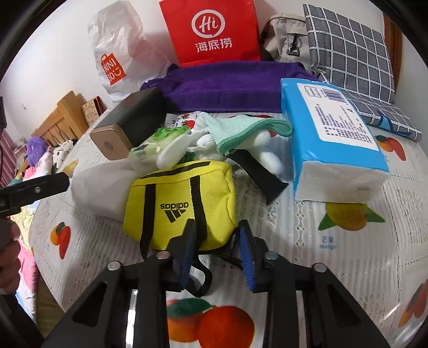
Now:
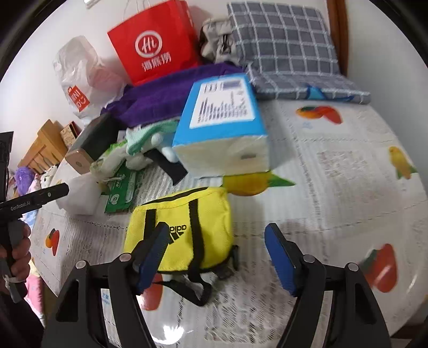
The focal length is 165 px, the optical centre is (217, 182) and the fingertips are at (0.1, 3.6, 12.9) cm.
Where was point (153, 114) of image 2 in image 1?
[220, 102]
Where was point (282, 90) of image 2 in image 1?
[362, 112]
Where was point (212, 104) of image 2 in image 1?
[329, 115]
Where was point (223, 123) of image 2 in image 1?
[357, 147]
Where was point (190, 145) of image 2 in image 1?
[327, 165]
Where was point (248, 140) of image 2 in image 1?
[377, 174]
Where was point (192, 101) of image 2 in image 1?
[300, 103]
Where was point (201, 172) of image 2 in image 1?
[309, 195]
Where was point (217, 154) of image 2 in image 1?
[342, 180]
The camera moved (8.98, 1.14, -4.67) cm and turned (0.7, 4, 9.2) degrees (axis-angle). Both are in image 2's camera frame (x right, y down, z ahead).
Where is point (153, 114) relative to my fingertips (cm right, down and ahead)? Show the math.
Same point in image 1: (220, 102)
Lens distortion: too large to triangulate
Estimated depth ≈ 28.2 cm
Right of the camera ≈ -12.3 cm
Down from the camera ≈ -12.9 cm
From the fingertips = (right, down, depth) − fingertips = (-12.3, -12.9, 28.2) − (0.1, 3.6, 12.9) = (-12.4, -16.5, 15.3) cm
Would the fingertips close on that exact spot? no
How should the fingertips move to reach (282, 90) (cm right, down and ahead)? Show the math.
Same point in image 1: (362, 112)
Lens distortion: too large to triangulate
Estimated depth ≈ 23.3 cm
Right of the camera ≈ 11.1 cm
Down from the camera ≈ -15.6 cm
From the fingertips = (right, down, depth) − fingertips = (11.1, -15.6, 23.3) − (0.1, 3.6, 12.9) = (11.0, -19.2, 10.4) cm
Would the fingertips close on that exact spot? no
